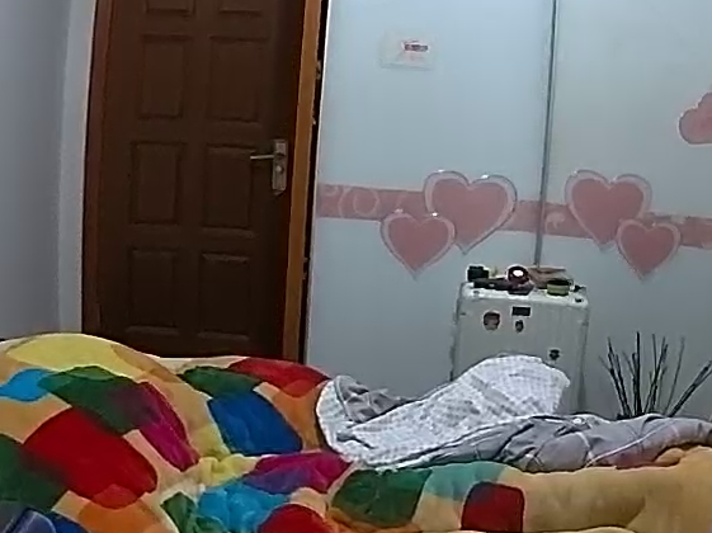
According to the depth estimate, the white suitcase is 2139 mm from the camera.
